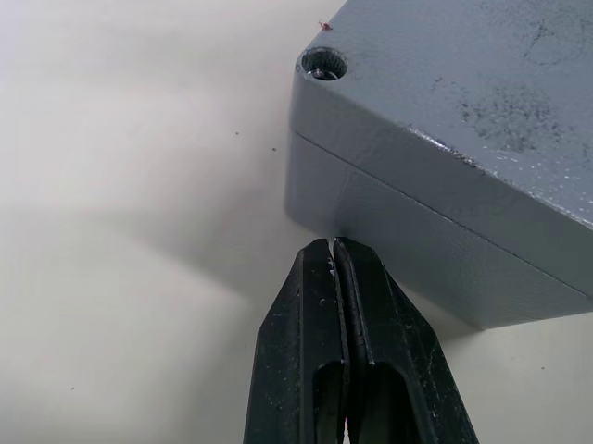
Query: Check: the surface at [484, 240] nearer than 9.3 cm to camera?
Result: Yes.
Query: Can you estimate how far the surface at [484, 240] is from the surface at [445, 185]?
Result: roughly 1.4 cm
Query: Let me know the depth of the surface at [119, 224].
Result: Roughly 10.2 cm.
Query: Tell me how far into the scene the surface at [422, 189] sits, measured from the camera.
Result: It's about 6.3 cm away.
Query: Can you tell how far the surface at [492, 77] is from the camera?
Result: The depth is 6.6 cm.
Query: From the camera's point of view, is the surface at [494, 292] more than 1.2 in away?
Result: Yes.
